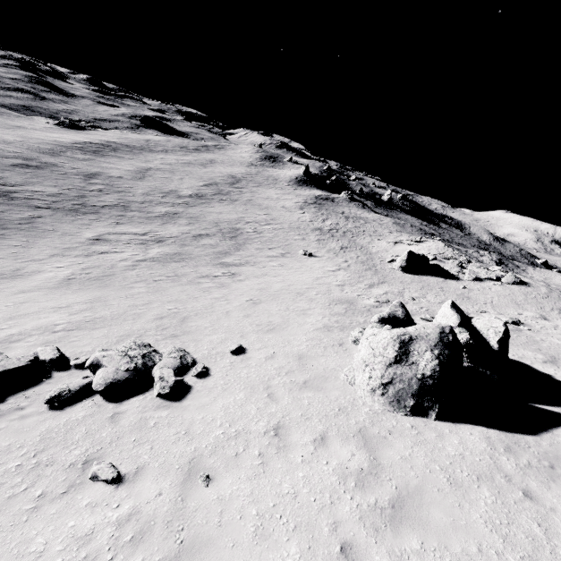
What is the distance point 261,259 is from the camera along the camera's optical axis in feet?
91.2

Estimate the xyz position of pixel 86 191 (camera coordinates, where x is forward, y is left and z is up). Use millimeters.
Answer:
(36752, 24970, 11524)

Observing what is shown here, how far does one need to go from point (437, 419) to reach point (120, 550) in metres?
7.82

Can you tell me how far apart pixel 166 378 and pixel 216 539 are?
15.6ft

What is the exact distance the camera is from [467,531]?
16.9 feet

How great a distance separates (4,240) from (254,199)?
1515 inches

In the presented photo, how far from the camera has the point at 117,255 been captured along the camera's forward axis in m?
22.9

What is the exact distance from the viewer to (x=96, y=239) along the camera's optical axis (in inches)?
992

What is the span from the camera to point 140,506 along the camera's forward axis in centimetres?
524

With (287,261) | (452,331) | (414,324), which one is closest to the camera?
(452,331)

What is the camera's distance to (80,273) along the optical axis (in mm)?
18586

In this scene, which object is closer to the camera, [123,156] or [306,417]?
[306,417]

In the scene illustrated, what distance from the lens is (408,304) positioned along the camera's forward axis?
19.7 meters

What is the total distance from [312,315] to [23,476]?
12227 millimetres

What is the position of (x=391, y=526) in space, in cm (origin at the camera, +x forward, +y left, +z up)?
(514, -199, -442)

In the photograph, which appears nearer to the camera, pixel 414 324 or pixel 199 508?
pixel 199 508

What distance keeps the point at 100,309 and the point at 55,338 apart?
10.1 feet

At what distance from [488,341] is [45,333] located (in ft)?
54.8

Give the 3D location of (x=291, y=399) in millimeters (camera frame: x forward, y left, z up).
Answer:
(8528, -323, -3543)

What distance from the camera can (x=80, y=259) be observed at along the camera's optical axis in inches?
818

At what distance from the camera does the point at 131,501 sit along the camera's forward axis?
17.5 feet

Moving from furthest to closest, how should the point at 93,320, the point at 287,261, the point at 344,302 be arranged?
the point at 287,261 > the point at 344,302 > the point at 93,320
